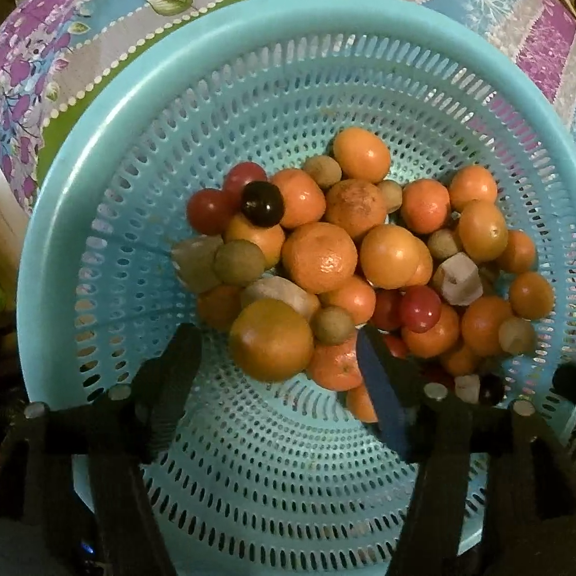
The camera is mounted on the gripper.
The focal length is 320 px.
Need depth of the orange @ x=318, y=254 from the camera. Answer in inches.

6.8

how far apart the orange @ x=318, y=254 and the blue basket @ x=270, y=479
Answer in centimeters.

16.3

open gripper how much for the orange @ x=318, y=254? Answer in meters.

0.041

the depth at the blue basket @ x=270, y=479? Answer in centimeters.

18.2

